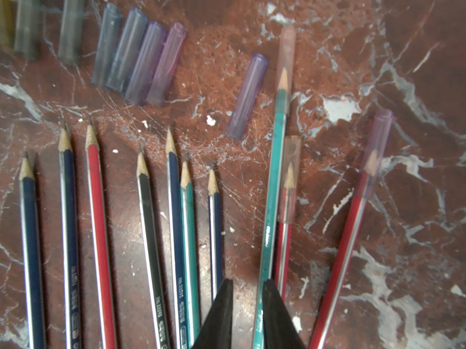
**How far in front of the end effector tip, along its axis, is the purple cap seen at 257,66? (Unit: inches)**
3 in

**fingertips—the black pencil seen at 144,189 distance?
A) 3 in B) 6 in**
A

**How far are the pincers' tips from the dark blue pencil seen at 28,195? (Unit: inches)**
6 in

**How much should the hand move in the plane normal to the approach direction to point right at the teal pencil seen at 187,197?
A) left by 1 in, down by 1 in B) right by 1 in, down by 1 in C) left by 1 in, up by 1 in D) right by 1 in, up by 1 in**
C

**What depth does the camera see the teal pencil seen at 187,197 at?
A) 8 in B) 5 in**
B

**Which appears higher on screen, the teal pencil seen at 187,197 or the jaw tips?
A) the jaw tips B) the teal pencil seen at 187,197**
B

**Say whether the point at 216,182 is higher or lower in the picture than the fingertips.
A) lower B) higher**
B

